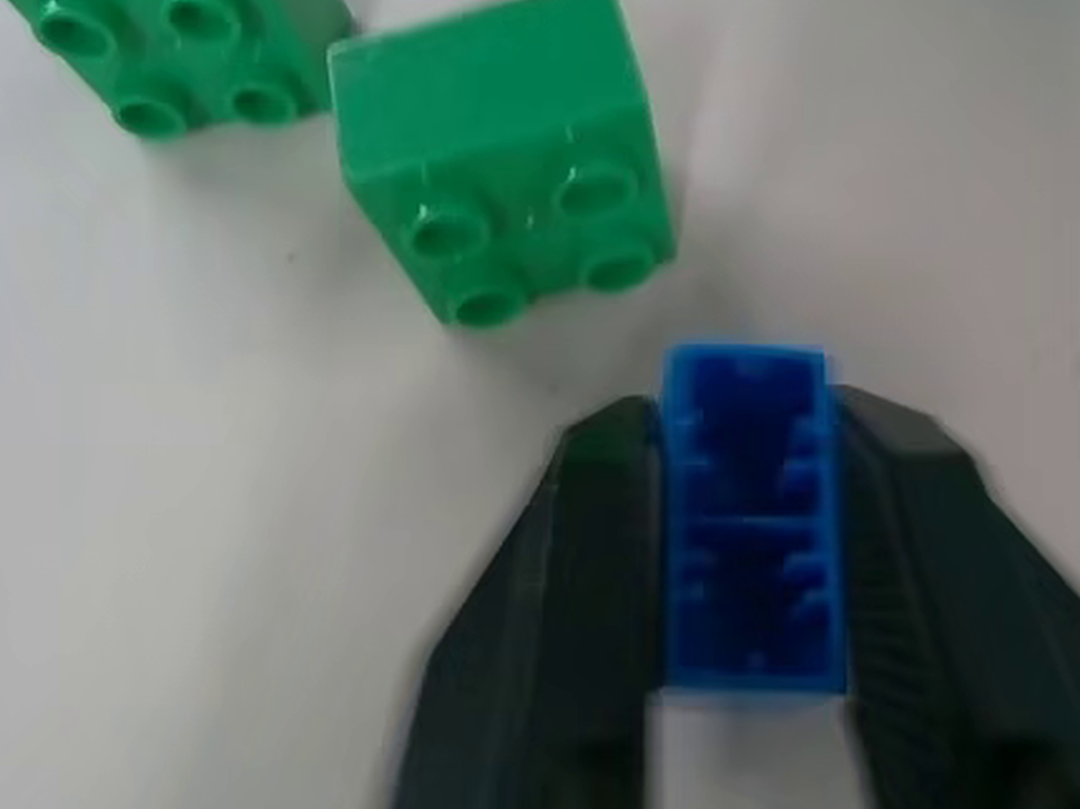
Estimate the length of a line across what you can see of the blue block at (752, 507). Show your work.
Real size ≈ 3.1 cm
Endpoints: (750, 349), (756, 690)
Size in the image = √((756 − 750)² + (690 − 349)²) = 341 px
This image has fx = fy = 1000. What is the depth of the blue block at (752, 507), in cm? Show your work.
Depth = focal length × real size / size in the image = 1000 × 3.1 / 341 = 9.1 cm
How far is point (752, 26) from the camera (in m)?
0.148
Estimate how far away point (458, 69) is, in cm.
11.0
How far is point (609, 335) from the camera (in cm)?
13.0
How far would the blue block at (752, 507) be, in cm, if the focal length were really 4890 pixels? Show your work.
Depth = focal length × real size / size in the image = 4890 × 3.1 / 341 = 44.5 cm
